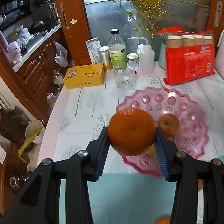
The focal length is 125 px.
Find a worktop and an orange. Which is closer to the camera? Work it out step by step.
Worktop: pixel (82, 107), depth: about 45.4 cm
Orange: pixel (131, 131), depth: about 9.7 cm
Depths: 9.7 < 45.4
Closer: orange
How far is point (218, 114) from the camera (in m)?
0.394
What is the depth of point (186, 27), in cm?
51.6
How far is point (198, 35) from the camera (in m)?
0.420
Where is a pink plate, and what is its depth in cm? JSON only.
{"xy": [191, 123], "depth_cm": 34.4}
